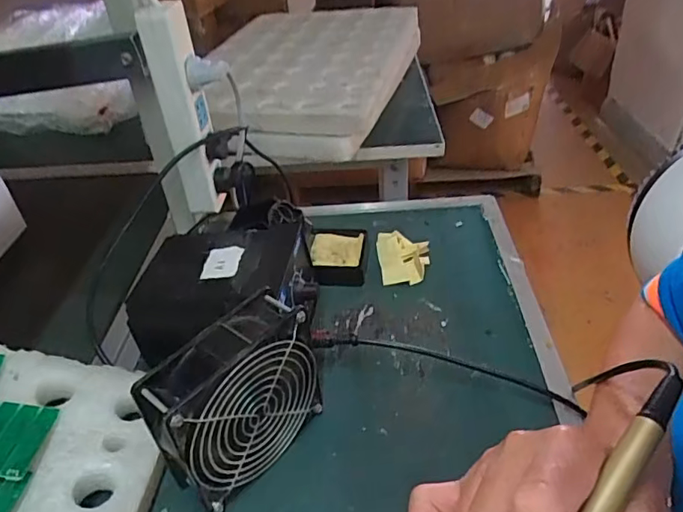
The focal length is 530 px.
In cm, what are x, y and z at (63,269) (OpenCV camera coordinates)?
(-46.8, 2.3, 88.4)

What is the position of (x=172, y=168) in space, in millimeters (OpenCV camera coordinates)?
(-188, -97, 585)

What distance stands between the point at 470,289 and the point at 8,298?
0.764 metres

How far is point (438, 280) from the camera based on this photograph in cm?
55.8

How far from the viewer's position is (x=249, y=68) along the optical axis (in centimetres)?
88.8

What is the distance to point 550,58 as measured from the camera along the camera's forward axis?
81.14 inches

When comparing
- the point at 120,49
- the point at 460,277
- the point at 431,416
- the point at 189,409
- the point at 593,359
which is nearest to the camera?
the point at 189,409

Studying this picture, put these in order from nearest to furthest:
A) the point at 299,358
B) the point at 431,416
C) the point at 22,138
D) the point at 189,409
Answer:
1. the point at 189,409
2. the point at 299,358
3. the point at 431,416
4. the point at 22,138

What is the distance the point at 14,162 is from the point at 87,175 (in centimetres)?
32.6

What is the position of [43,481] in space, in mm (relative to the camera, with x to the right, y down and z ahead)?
(-199, 151, 352)

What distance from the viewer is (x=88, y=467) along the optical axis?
367 millimetres

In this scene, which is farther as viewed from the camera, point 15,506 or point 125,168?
point 125,168

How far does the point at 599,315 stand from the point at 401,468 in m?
1.358

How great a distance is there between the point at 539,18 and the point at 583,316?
58.60 inches

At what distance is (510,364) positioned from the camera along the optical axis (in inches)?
17.96

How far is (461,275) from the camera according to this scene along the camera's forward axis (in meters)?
0.562

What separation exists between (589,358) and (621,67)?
170.0cm

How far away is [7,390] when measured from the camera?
39.8cm

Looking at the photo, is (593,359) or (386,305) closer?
(386,305)

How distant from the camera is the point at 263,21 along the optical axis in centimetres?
110.2

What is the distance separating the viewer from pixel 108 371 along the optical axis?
43.2cm

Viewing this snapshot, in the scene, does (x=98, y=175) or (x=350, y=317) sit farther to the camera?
(x=98, y=175)

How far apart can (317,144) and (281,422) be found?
1.568 ft
